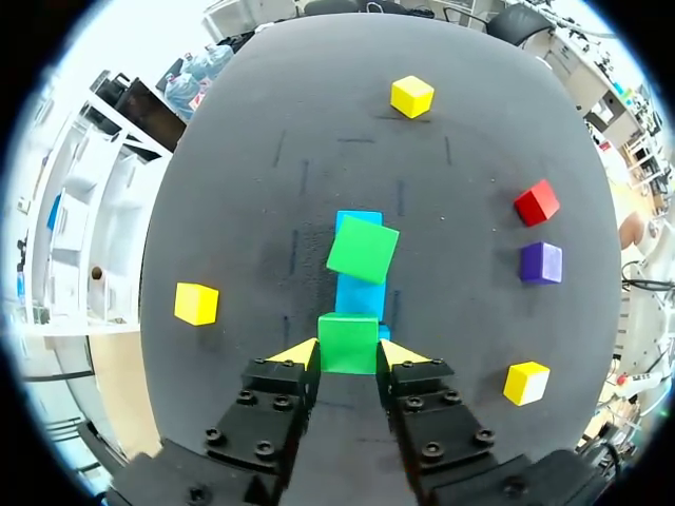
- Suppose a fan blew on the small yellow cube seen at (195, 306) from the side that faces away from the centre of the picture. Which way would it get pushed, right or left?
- Right.
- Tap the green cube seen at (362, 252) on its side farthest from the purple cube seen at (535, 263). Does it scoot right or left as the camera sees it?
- Right.
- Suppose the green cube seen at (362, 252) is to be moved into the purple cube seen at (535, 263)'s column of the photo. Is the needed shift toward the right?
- Yes.
